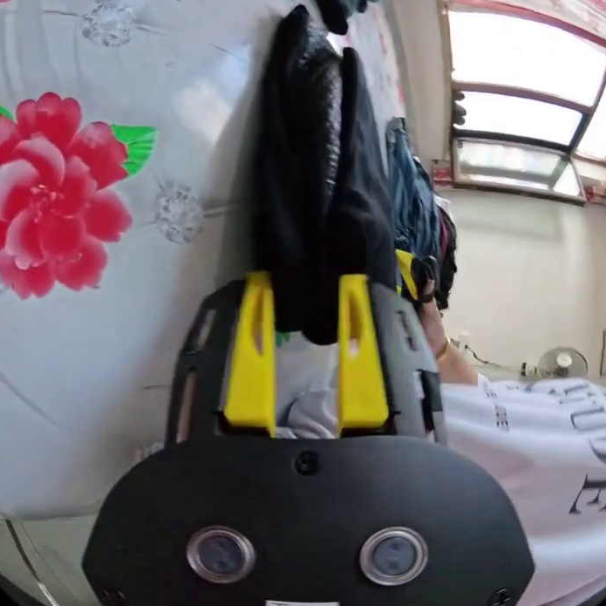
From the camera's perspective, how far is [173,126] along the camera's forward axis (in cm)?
10.3

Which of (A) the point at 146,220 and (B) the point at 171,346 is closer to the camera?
(A) the point at 146,220

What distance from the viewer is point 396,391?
70 millimetres

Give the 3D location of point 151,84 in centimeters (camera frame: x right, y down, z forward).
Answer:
(-8.4, -11.1, 8.1)

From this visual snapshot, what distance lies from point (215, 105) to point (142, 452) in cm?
21.9

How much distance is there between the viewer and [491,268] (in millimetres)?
1906

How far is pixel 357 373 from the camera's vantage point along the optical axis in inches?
2.97

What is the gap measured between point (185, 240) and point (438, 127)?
260.6 centimetres

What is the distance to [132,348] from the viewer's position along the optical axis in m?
0.107

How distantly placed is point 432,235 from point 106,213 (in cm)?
122.1

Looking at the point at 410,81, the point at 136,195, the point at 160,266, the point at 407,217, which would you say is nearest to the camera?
the point at 136,195

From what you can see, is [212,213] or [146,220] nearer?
[146,220]

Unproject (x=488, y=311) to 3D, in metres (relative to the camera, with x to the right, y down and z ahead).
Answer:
(1.753, 0.132, 1.920)

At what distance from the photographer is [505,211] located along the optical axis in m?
1.783

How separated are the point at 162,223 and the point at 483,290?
2572 millimetres

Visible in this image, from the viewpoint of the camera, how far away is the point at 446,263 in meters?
1.154

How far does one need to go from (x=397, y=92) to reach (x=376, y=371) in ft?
5.372

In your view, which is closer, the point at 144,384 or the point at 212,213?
the point at 144,384

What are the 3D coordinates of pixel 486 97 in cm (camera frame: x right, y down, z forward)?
(173.9, -188.5, 134.8)

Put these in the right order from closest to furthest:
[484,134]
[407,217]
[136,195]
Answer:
[136,195] < [407,217] < [484,134]

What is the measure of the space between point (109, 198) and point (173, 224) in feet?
0.131

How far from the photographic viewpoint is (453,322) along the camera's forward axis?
2.104 meters

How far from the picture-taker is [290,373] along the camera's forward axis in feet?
0.836
